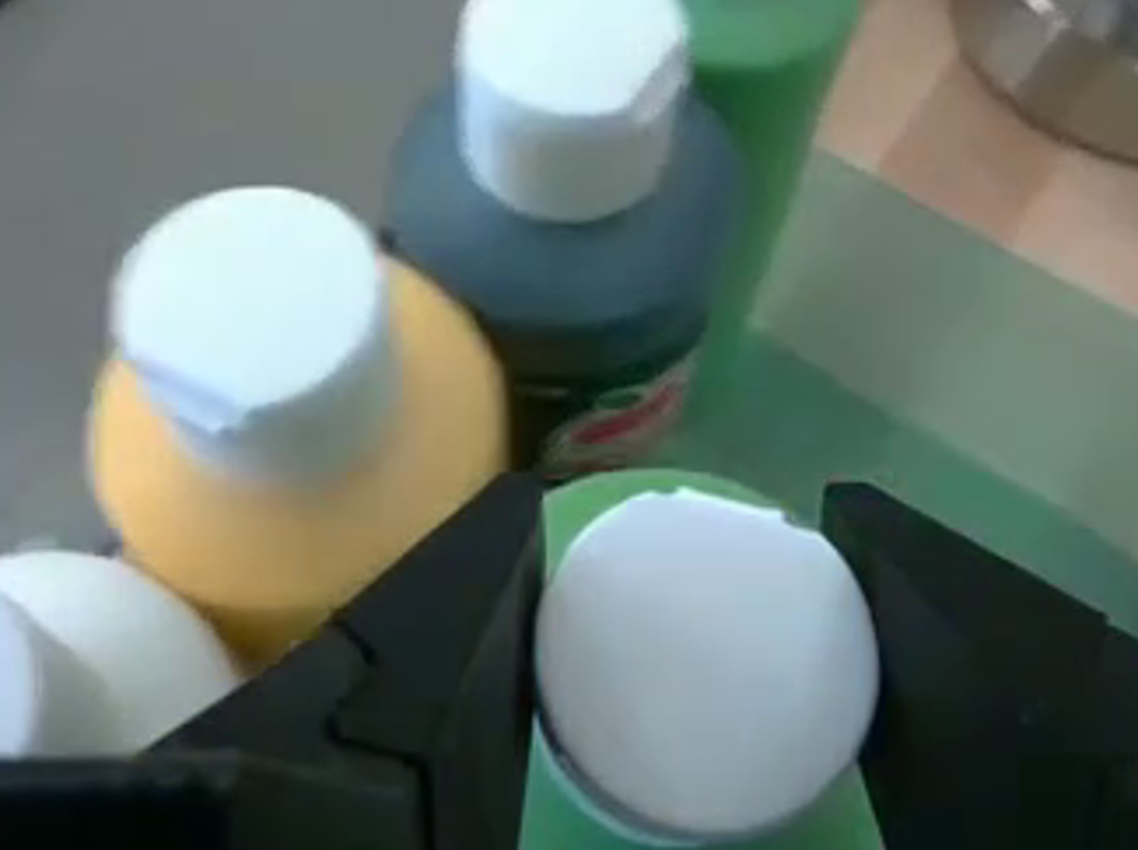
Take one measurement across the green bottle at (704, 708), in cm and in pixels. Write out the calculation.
True size ≈ 2.5 cm
Edge pixels: (540, 708), (870, 708)
Size in pixels = 870 - 540 = 330 px
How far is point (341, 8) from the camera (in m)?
1.513
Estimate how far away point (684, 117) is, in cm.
15.9
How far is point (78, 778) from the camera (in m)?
0.036
